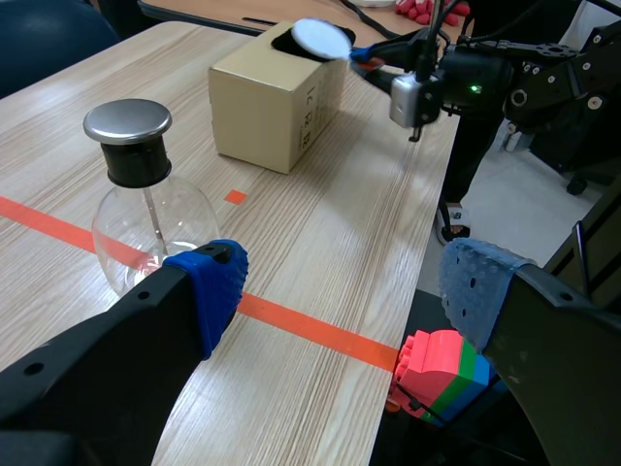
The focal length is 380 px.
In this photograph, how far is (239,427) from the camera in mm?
256

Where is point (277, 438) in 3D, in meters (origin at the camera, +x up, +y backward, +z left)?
(-0.132, -0.253, 0.025)

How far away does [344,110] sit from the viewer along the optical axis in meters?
0.55

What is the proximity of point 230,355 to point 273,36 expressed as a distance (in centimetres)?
37.0

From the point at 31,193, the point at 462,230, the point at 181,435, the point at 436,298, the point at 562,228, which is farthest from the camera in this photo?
the point at 562,228

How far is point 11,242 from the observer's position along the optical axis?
0.35m

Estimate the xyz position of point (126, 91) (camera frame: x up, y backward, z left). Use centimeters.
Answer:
(21.4, -54.3, 26.9)

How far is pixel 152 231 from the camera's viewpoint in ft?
0.86

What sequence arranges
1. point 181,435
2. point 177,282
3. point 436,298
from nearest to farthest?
point 177,282, point 181,435, point 436,298

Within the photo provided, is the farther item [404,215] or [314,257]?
[404,215]

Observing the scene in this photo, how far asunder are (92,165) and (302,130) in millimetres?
241

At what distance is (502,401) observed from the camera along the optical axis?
230 mm

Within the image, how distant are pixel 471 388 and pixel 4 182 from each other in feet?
1.59

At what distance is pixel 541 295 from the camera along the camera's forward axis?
0.09 meters

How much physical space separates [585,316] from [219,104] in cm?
40.2

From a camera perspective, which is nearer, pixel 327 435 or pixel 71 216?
pixel 327 435

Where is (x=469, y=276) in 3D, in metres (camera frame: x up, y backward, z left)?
(-0.010, -0.112, -0.046)

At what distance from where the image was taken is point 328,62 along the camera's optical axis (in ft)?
1.41

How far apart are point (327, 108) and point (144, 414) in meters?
0.46

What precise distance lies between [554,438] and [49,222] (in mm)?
426

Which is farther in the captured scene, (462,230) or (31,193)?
(462,230)

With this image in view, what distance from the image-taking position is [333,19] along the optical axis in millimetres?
804

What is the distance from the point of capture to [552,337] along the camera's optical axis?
3.25 inches
